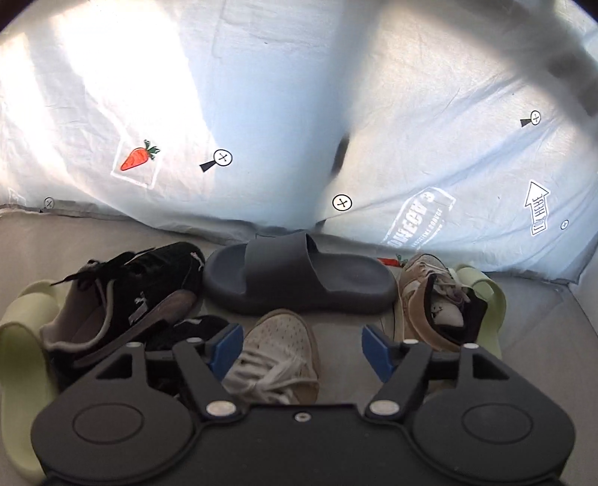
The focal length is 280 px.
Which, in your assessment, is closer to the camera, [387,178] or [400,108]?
[400,108]

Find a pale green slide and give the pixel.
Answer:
(22,344)

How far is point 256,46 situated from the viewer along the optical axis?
0.851 ft

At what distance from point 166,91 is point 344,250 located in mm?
380

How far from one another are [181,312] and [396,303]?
11.42 inches

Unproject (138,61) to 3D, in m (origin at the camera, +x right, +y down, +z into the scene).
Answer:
(-0.223, -0.264, 0.252)

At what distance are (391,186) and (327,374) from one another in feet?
0.950

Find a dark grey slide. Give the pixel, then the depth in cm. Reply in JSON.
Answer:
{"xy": [299, 279], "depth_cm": 32.5}

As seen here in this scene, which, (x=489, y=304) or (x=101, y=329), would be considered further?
(x=489, y=304)

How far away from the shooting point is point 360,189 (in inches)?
16.30

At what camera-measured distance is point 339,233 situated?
470 mm

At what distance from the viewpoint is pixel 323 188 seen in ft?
1.358

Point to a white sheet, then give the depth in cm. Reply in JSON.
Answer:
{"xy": [299, 112], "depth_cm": 33.1}

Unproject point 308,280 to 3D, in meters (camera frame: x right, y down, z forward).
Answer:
(0.004, 0.026, 0.328)

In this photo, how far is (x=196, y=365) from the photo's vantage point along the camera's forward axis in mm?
79

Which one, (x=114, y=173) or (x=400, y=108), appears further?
(x=114, y=173)

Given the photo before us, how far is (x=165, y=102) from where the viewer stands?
305 millimetres

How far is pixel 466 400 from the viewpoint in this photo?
56 millimetres

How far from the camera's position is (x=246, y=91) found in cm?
30.5

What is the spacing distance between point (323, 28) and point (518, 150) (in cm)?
37.1

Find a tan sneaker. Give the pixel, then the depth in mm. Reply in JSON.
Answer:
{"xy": [278, 354], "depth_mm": 240}
